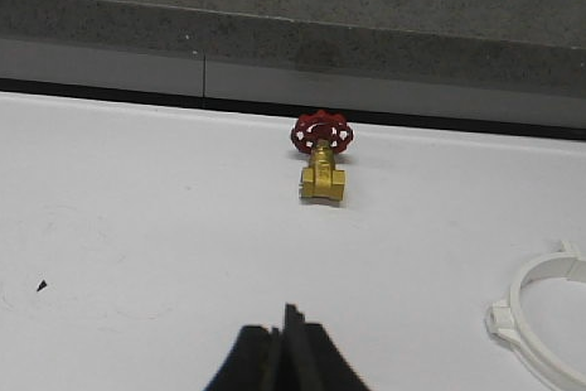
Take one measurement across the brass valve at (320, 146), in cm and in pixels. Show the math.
Real span ≈ 7.1 cm
Edges: (315, 197), (324, 112)
Span in the image = sqrt((324 - 315)^2 + (197 - 112)^2) = 85 px
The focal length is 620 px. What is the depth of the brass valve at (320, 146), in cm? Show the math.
Distance = focal length * real span / span in the image = 620 * 7.1 / 85 = 51.8 cm
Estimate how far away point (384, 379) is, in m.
0.377
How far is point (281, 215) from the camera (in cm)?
48.0
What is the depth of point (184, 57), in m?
0.545
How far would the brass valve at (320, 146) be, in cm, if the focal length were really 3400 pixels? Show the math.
Distance = focal length * real span / span in the image = 3400 * 7.1 / 85 = 284.0 cm
